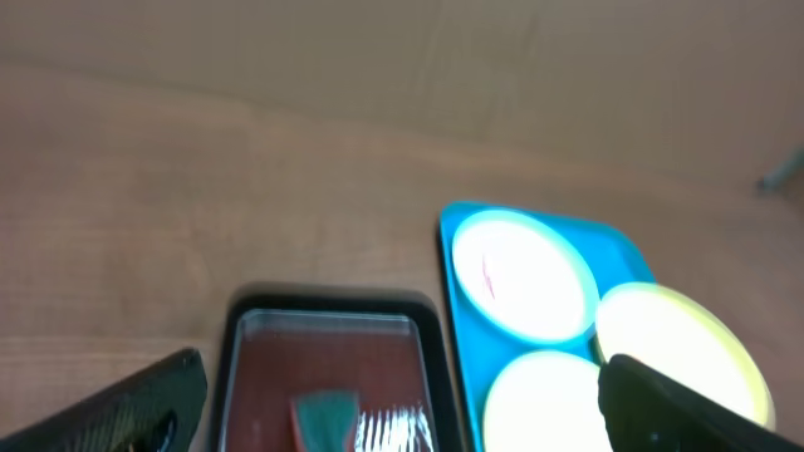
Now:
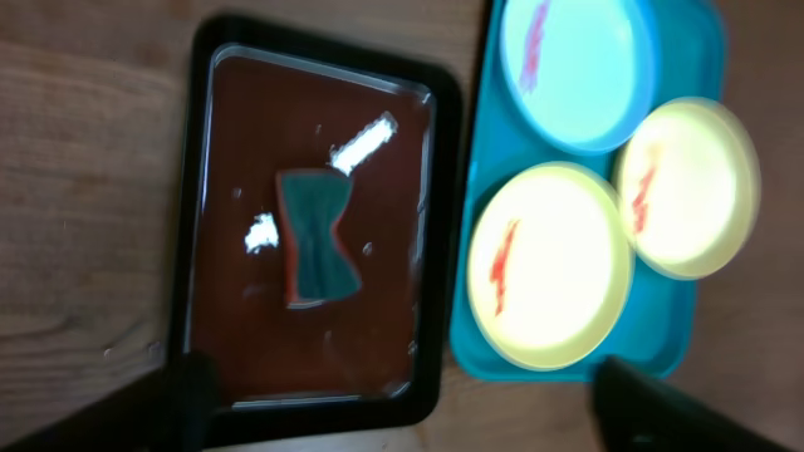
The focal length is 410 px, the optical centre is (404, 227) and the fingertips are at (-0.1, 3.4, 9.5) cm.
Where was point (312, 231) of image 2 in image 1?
[326, 449]
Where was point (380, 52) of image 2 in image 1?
[366, 295]
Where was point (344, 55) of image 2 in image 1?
[340, 303]
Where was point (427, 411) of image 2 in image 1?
out of view
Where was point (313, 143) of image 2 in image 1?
[320, 372]
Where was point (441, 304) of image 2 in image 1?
out of view
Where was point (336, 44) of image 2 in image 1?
[332, 296]
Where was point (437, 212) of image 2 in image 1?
[441, 420]
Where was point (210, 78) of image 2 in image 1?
[237, 338]
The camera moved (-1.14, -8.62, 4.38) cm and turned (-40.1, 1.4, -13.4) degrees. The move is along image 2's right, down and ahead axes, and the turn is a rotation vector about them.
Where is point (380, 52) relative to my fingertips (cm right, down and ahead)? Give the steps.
Match in image 1: (366, 295)
Lens distortion: small
Without the rotation = (366, 295) rotated by (40.1, -1.4, 13.4) degrees = (370, -28)
Parallax in y = -28 - 52 = -80 px
Pixels from centre = -28 - 227 = -255 px
Depth = (focal length · move down - pixels from centre · move ahead) / parallax = (410 · (-8.62) - (-255) · 4.38) / (-80) = (-3534.2 - (-1116.9)) / (-80) = -2417.3 / (-80) = 30.2 cm
Right of the camera ≈ -1.8 cm
Down from the camera ≈ -13.0 cm
Offset = (right, down, depth) - fingertips = (-1.8, -13.0, 30.2) - (-0.1, 3.4, 9.5) = (-1.7, -16.4, 20.7) cm
If I closed now, would that point be between the fingertips? no
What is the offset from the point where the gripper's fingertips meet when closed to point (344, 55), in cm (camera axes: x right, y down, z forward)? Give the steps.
Match in image 1: (340, 303)
Lens distortion: small
Without the rotation = (340, 303) rotated by (40.1, -1.4, 13.4) degrees = (339, -26)
Parallax in y = -26 - 55 = -81 px
Pixels from centre = -26 - 227 = -253 px
Depth = (focal length · move down - pixels from centre · move ahead) / parallax = (410 · (-8.62) - (-253) · 4.38) / (-81) = (-3534.2 - (-1108.14)) / (-81) = -2426.06 / (-81) = 30.0 cm
Right of the camera = (x - centre x) · depth / focal length = (344 - 404) · 30.0 / 410 = -4.4 cm
Down from the camera = (y - centre y) · depth / focal length = (55 - 227) · 30.0 / 410 = -12.6 cm
Offset = (right, down, depth) - fingertips = (-4.4, -12.6, 30.0) - (-0.1, 3.4, 9.5) = (-4.3, -16.0, 20.5) cm
If I closed now, would that point be between the fingertips? no
